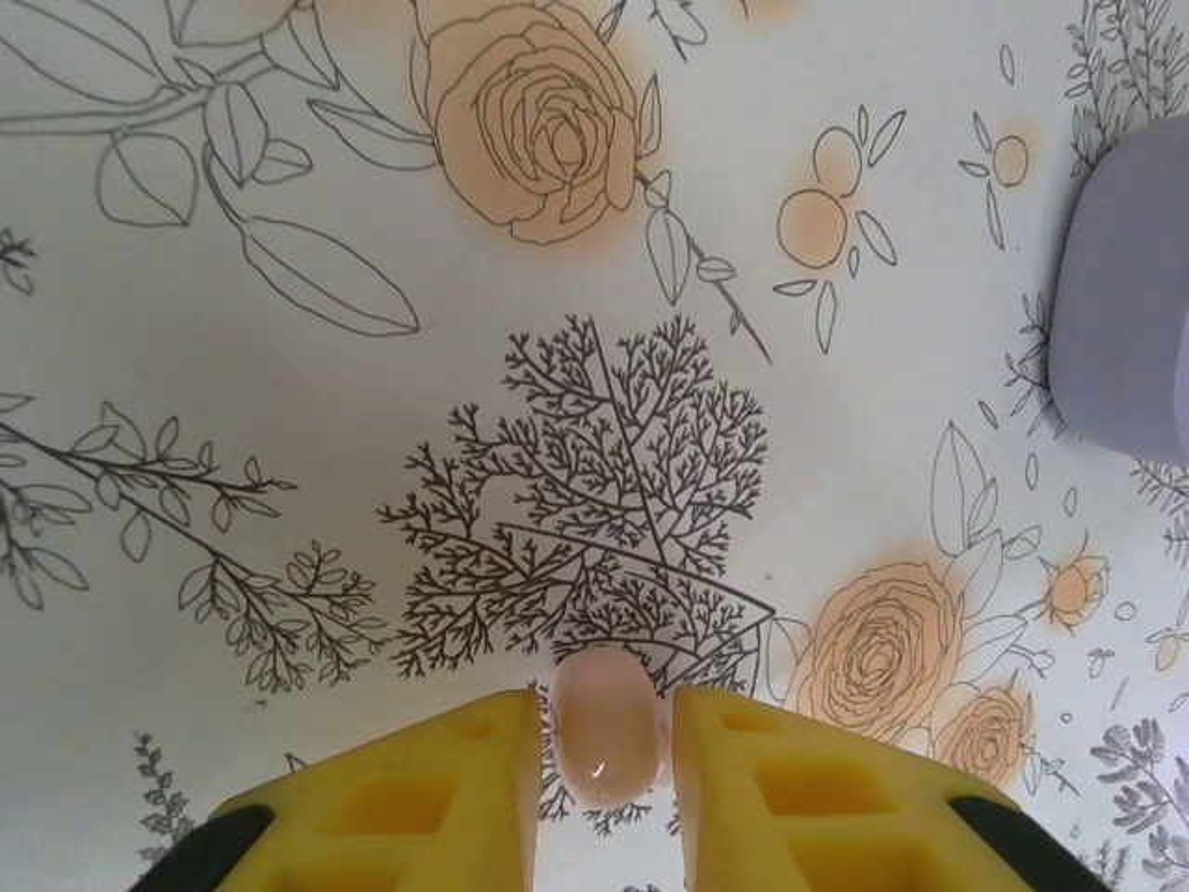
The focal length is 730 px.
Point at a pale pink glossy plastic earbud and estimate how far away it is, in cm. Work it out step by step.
Pixel: (608, 738)
Endpoints: (588, 651), (625, 801)
Size in pixels = √((625 - 588)² + (801 - 651)²) = 154 px
True size ≈ 2.1 cm
Distance from the camera = focal length · true size / size in pixels = 730 · 2.1 / 154 = 10.0 cm
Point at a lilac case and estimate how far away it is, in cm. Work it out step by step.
Pixel: (1117, 344)
Endpoints: (1118, 144), (1118, 450)
Size in pixels = 450 - 144 = 306 px
True size ≈ 5.2 cm
Distance from the camera = focal length · true size / size in pixels = 730 · 5.2 / 306 = 12.4 cm
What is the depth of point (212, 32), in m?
0.070
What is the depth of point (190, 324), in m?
0.075
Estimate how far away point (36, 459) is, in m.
0.071
